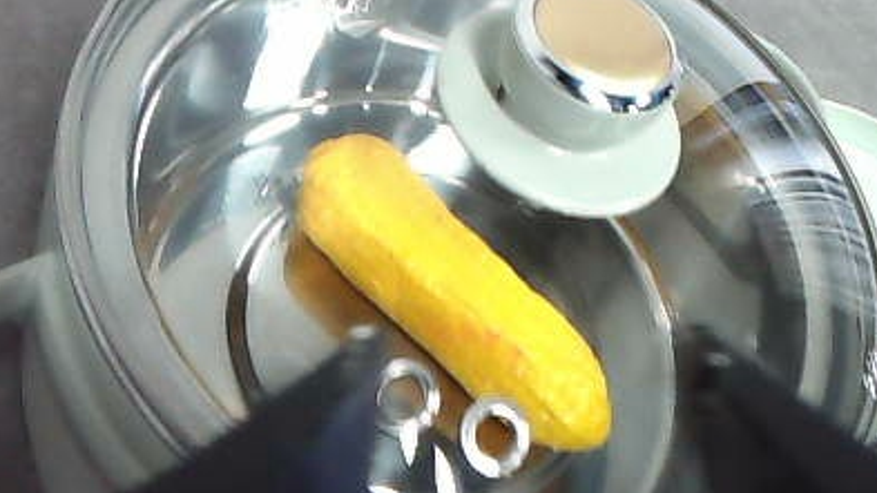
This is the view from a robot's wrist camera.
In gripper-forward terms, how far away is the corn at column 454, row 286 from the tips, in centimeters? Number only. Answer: 17.6
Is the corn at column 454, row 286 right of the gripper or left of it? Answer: left
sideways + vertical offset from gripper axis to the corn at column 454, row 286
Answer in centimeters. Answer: 2.6 left, then 8.1 down
